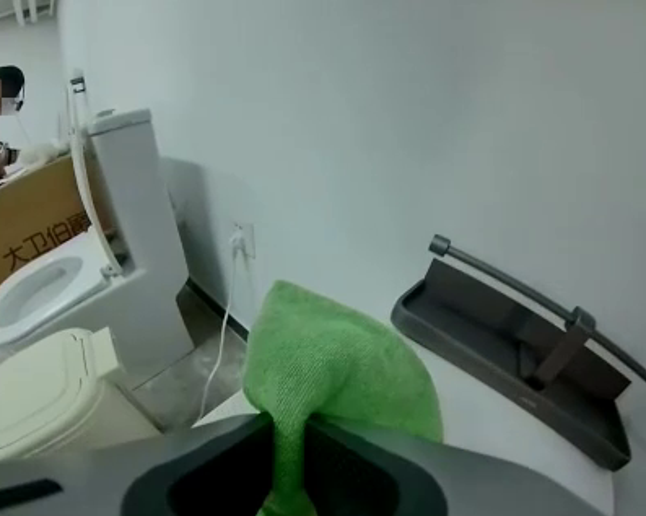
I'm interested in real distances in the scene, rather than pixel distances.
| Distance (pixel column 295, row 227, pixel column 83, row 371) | 41 cm |
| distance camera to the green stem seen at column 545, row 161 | not in the image |
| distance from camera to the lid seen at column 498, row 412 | 16 cm |
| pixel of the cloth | column 337, row 363 |
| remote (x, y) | remote not visible |
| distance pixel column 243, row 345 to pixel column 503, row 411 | 77 cm |
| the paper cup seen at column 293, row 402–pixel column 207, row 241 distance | can't see any paper cup |
